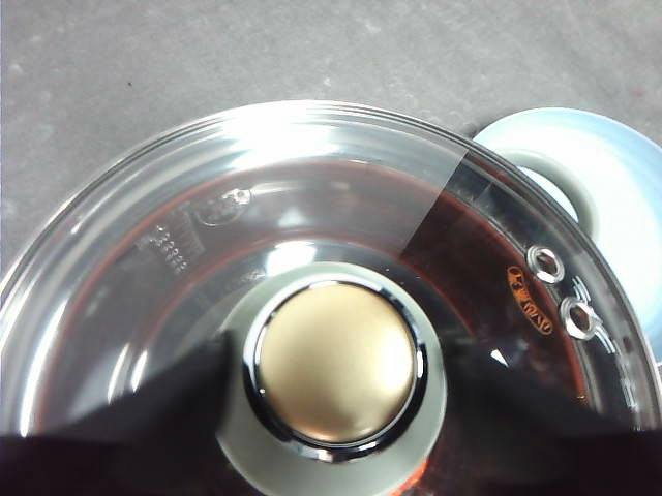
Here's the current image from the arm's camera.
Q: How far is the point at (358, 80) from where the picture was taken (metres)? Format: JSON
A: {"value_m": 0.39}
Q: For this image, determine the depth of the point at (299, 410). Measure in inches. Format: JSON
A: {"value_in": 4}
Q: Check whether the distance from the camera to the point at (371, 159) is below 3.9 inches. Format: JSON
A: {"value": false}
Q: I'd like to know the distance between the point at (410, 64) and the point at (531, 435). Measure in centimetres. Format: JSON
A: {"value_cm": 37}
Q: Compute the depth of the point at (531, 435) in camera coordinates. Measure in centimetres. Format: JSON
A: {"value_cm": 9}
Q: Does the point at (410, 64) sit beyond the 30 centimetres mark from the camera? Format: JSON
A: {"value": true}
